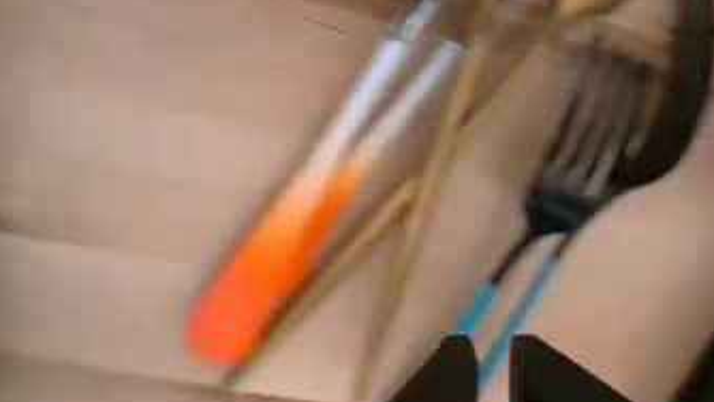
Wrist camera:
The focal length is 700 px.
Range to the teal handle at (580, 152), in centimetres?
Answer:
20
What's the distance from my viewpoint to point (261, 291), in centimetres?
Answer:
21
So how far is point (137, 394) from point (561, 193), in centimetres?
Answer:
15
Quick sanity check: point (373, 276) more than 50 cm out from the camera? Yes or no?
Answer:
no
